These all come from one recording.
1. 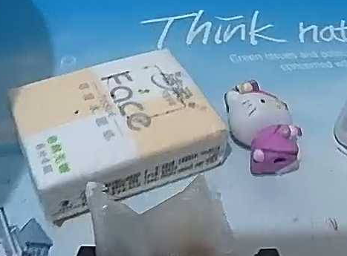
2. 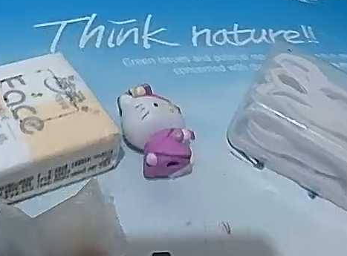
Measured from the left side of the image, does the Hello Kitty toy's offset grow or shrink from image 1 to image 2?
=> shrink
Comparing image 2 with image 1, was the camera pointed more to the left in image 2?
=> no
